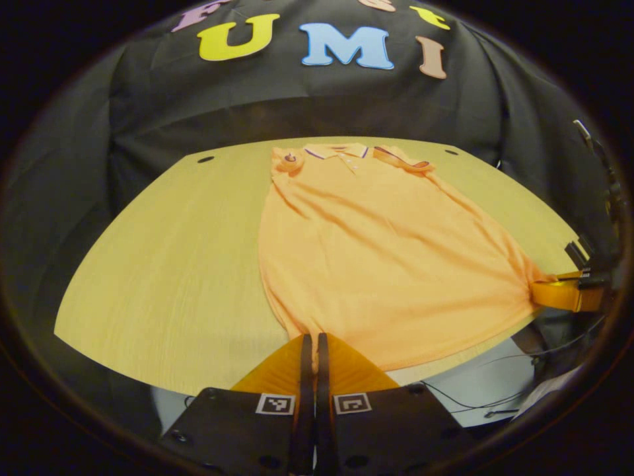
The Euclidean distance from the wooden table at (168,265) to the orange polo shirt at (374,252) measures twenty-four centimetres.
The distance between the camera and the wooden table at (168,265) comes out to twenty centimetres.
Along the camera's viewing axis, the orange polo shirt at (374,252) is twenty-two centimetres out.
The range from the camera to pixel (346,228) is twenty-five centimetres.
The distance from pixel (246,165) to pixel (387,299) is forty-six centimetres.
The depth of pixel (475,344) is twelve centimetres.
